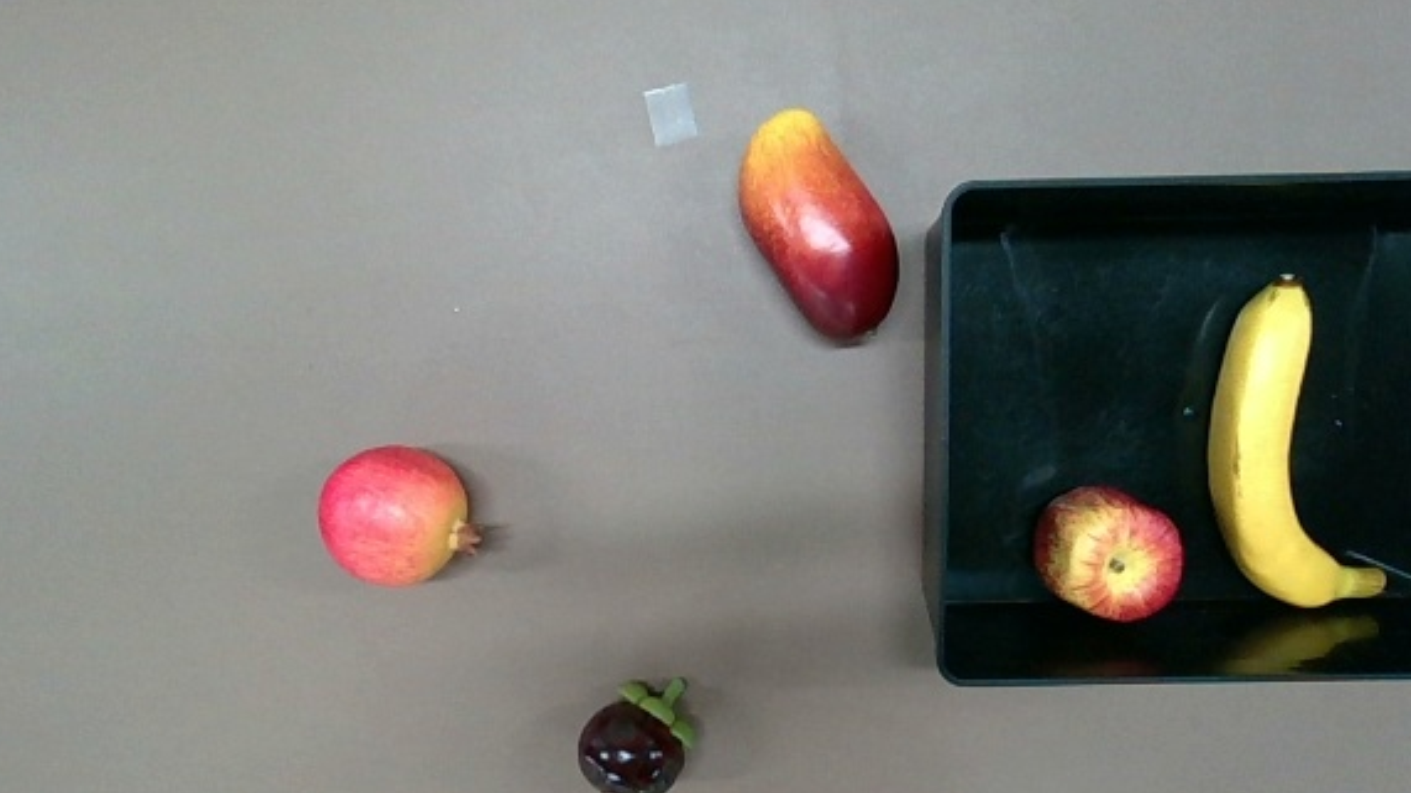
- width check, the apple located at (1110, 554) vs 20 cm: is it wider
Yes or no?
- no
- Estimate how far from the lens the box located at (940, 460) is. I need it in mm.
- about 468 mm
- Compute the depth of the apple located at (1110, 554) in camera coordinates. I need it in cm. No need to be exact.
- about 49 cm
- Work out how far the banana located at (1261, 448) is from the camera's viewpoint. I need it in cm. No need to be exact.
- about 51 cm
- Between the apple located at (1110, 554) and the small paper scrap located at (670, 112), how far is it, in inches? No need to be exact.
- about 13 in
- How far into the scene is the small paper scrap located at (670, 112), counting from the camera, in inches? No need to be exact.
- about 21 in
